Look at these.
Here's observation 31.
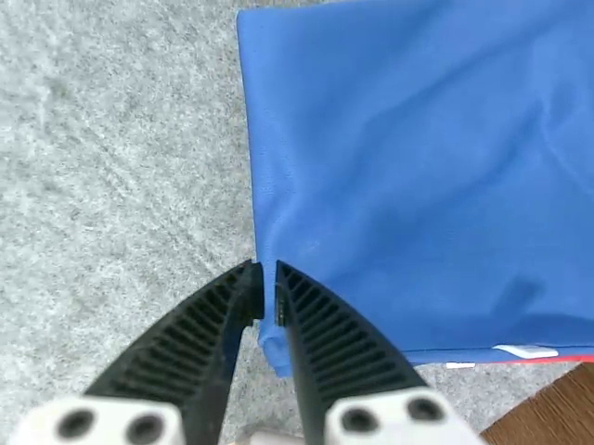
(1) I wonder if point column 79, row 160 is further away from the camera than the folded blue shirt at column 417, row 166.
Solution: yes
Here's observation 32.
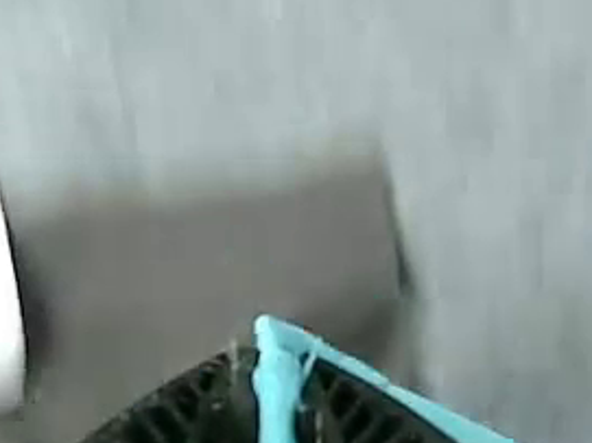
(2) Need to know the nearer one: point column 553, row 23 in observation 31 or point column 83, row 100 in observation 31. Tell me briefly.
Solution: Point column 553, row 23 in observation 31.
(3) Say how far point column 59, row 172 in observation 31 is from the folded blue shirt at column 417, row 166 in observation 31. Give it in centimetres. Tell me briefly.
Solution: Estimated: 16.7 cm.
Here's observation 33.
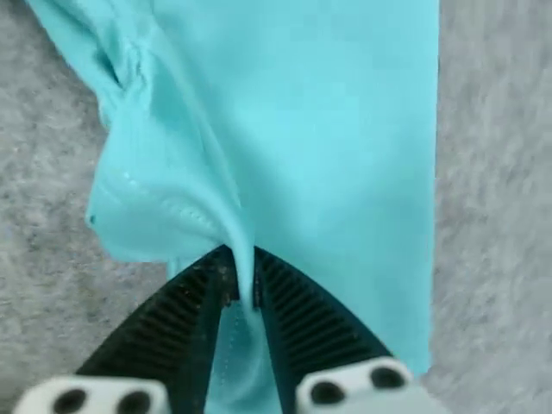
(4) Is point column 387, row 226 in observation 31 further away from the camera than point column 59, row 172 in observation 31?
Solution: no
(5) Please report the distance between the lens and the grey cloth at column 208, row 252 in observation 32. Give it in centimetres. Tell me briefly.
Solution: The depth is 27.5 cm.
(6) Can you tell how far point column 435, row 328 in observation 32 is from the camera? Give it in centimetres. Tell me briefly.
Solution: Around 25.4 cm.
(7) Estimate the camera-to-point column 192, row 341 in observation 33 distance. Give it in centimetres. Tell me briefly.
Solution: 8.9 cm, roughly.
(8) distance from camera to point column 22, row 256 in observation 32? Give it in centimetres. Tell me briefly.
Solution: Estimated at 28.4 cm.
